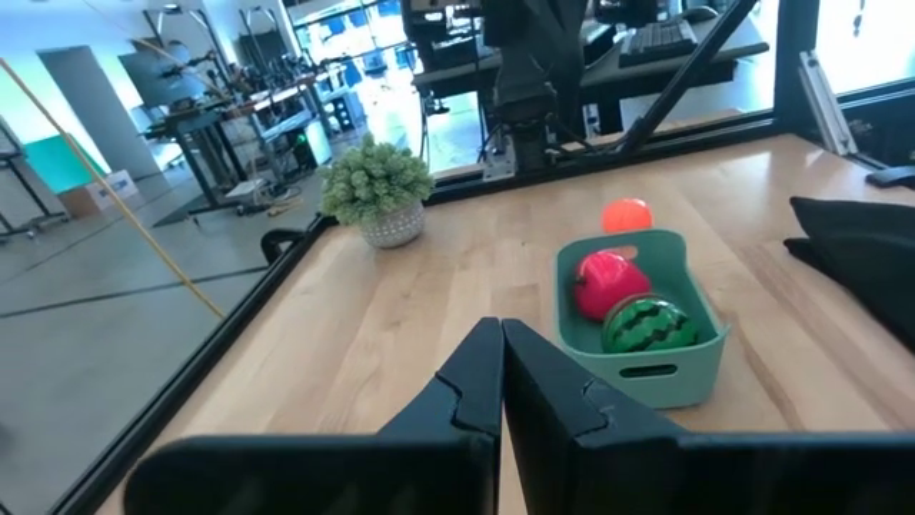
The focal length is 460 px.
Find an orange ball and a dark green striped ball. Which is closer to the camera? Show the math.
Orange ball: pixel (626, 212), depth ~ 48.8 cm
Dark green striped ball: pixel (646, 326), depth ~ 30.0 cm
Depths: 30.0 < 48.8
Answer: dark green striped ball
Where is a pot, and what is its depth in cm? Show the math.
Pixel: (395, 229)
Edge pixels: (366, 240), (423, 217)
Apparent size = sqrt((423 - 366)**2 + (240 - 217)**2) = 61 px
Physical size ~ 8.2 cm
Distance = focal length * physical size / apparent size = 460 * 8.2 / 61 = 61.8 cm
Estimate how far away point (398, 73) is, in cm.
450.2
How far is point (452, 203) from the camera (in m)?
0.734
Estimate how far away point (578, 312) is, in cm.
38.2
